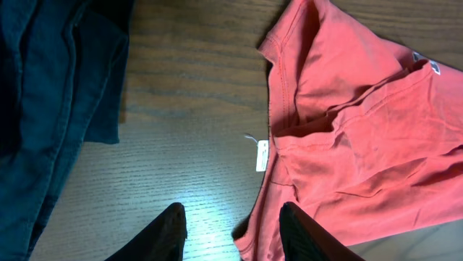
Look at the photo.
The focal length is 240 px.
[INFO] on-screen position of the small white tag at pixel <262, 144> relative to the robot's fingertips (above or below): above
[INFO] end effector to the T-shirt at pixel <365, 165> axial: 0.155 metres
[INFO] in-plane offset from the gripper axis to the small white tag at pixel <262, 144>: right 0.030 metres / down 0.044 metres
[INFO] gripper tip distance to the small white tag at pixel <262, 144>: 0.146 metres
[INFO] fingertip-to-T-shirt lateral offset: right 0.154 metres
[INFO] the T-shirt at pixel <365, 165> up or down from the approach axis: down
